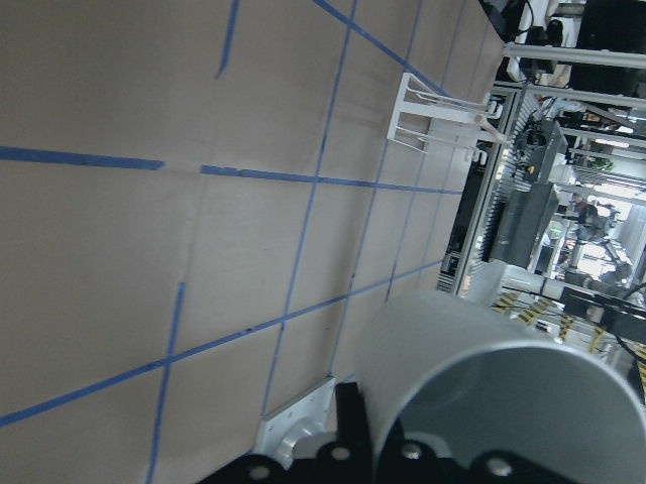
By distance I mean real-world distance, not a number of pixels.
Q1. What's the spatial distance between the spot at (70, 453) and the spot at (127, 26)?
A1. 42.8 cm

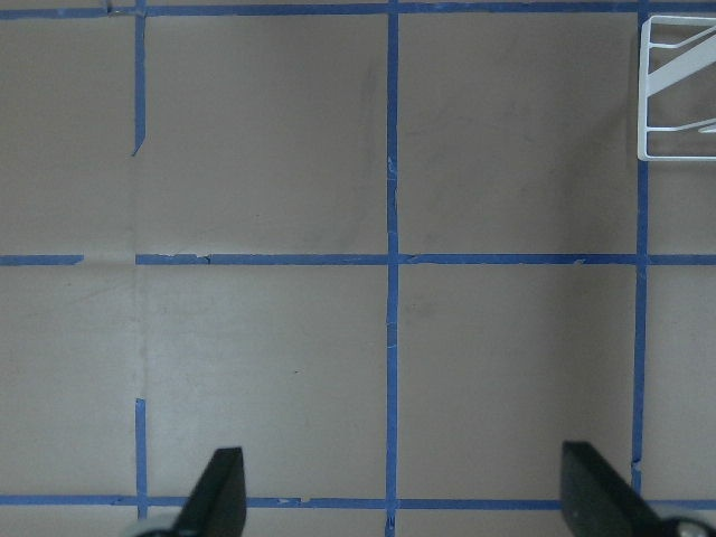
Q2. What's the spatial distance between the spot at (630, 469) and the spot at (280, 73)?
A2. 51.2 cm

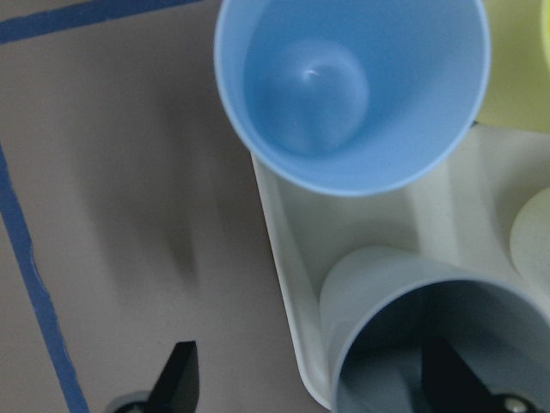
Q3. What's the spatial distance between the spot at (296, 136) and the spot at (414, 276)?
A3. 7.9 cm

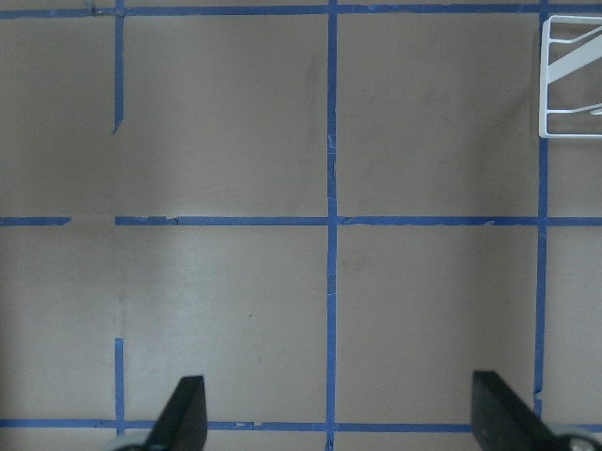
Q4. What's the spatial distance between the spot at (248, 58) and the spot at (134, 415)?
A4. 43.5 cm

